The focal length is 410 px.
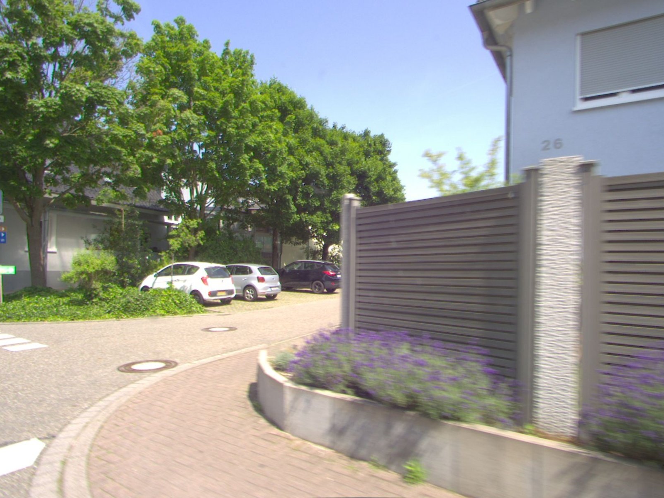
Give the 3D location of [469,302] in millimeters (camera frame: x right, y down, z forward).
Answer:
(1134, 420, 3268)

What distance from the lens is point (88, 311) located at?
11053 millimetres

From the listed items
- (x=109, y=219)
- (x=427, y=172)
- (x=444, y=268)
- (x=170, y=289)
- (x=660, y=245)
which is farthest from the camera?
(x=109, y=219)

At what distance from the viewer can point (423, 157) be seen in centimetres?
451

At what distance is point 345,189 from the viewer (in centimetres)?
2478

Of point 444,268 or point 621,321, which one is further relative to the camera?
point 444,268

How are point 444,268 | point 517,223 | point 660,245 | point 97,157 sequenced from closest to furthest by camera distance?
point 660,245 < point 517,223 < point 444,268 < point 97,157

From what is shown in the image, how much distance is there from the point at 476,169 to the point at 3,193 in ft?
42.8

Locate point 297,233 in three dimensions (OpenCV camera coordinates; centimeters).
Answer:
(-197, -90, 2414)

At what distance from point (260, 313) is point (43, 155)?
6.98 m

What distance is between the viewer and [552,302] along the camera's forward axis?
279 cm

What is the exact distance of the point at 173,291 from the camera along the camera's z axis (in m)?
12.5

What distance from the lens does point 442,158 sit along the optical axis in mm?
4409

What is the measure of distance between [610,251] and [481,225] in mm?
929

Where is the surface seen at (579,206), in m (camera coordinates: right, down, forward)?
(1.72, -0.28, 2.73)

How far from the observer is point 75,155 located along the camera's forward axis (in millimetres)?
12386

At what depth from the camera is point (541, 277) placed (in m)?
2.88

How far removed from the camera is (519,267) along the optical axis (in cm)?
297

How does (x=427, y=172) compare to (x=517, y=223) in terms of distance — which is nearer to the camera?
(x=517, y=223)

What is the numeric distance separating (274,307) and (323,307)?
173 cm

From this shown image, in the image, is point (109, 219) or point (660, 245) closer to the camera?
point (660, 245)

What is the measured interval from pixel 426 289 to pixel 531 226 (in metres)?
1.07

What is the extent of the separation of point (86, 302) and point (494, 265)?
40.1ft
